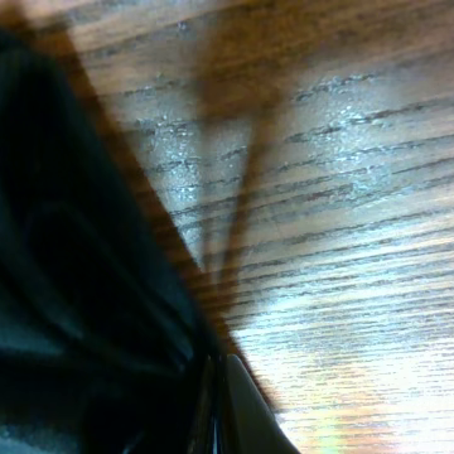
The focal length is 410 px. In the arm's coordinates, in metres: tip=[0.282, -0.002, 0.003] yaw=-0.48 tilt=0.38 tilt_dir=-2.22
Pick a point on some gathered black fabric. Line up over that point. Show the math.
Gathered black fabric: pixel (13, 338)
Spot straight below the gripper: (215, 334)
Gap right in the image ~ -0.038 m
Gap up in the image ~ 0.022 m
Image right, in the arm's axes = (cos(yaw), sin(yaw)) = (cos(-0.48), sin(-0.48)) = (0.887, -0.462)
Image up, in the arm's axes = (-sin(yaw), cos(yaw)) = (0.462, 0.887)
Move = gap right * image right + gap up * image up = -0.038 * (0.887, -0.462) + 0.022 * (0.462, 0.887) = (-0.024, 0.037) m
New position = tip + move = (0.282, -0.002) + (-0.024, 0.037) = (0.258, 0.035) m
Length of the move = sqrt((-0.024)**2 + 0.037**2) = 0.044 m
Lined up to begin with (within 0.02 m)? 0.044 >= 0.02, so no
